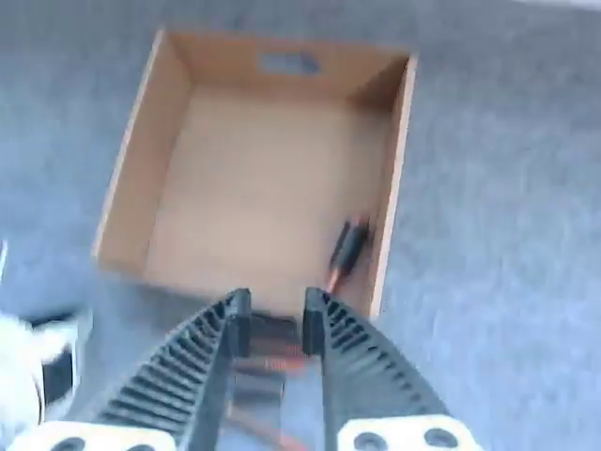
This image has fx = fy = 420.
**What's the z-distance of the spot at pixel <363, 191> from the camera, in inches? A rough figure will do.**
13

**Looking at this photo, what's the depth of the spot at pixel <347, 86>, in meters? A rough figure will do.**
0.34

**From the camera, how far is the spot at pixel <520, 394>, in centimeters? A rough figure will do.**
29

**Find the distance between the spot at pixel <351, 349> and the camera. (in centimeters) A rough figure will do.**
10

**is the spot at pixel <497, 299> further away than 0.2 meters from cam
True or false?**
True

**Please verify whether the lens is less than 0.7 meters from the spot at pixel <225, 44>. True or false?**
True

